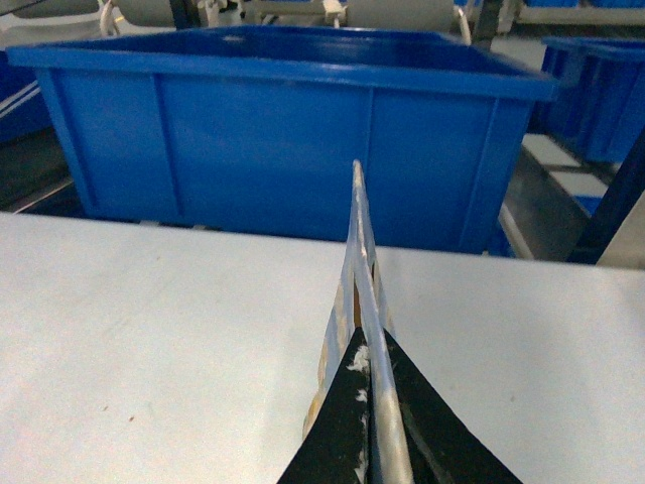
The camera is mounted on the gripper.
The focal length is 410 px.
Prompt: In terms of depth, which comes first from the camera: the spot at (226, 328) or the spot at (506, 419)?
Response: spot at (506, 419)

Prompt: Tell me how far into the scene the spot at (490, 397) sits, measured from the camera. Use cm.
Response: 24

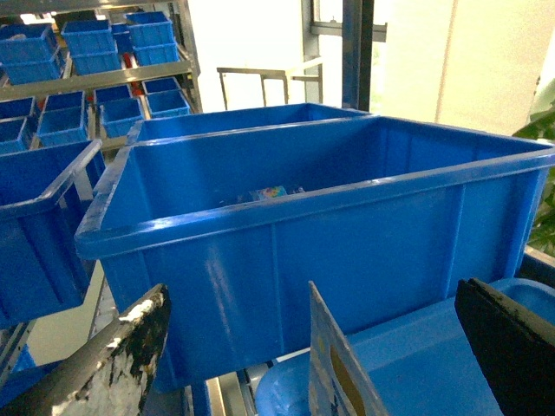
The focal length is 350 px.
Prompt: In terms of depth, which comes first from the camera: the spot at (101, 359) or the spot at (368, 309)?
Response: spot at (101, 359)

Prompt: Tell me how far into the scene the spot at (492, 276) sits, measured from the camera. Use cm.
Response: 41

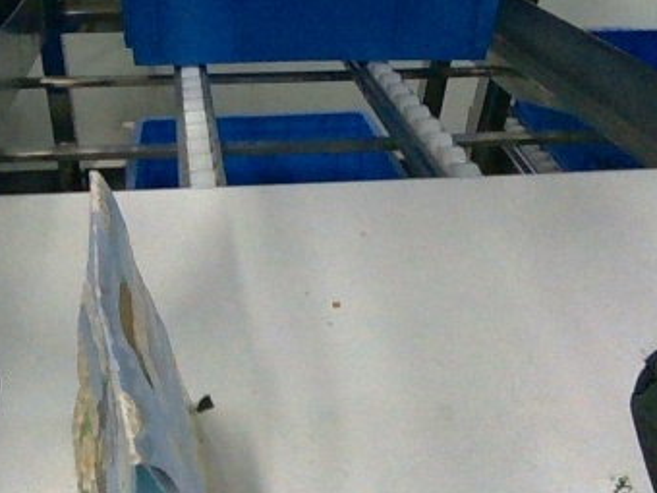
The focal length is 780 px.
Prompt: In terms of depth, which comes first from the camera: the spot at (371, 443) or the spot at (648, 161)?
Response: spot at (371, 443)

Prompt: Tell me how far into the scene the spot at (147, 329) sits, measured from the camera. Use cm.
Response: 28

